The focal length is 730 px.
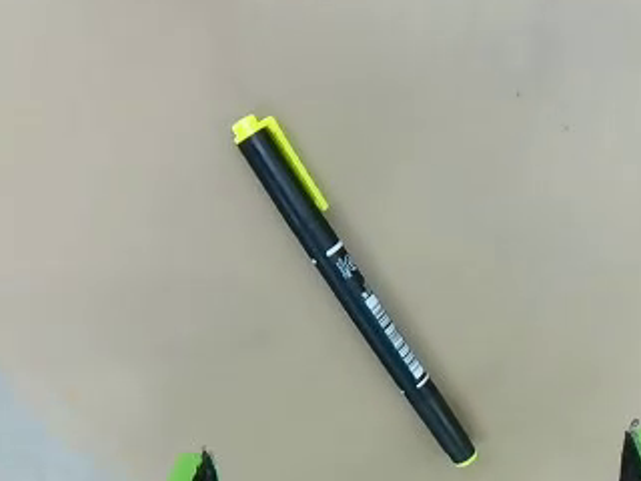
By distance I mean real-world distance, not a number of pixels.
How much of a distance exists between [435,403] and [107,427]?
0.119m

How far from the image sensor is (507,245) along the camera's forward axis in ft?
0.722

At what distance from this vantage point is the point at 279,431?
244 mm

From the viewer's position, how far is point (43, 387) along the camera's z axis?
0.253 metres

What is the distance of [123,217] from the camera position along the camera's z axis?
0.767 feet

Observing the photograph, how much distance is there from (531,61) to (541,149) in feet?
0.089

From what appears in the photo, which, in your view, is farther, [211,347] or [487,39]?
[211,347]

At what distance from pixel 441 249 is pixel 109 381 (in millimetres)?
125

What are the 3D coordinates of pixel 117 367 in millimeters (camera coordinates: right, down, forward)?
(-72, 44, 247)

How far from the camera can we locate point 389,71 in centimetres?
21.3

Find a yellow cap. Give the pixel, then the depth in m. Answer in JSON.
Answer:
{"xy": [249, 127], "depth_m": 0.217}

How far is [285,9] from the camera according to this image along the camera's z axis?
21.2 centimetres

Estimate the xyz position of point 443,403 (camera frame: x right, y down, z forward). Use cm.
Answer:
(3.9, 5.3, 22.9)

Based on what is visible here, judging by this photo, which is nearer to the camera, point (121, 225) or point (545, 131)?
point (545, 131)

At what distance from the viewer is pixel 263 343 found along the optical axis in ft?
0.778

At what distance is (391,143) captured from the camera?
217 millimetres

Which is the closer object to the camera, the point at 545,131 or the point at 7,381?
the point at 545,131

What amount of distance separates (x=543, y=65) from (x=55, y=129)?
0.519 ft
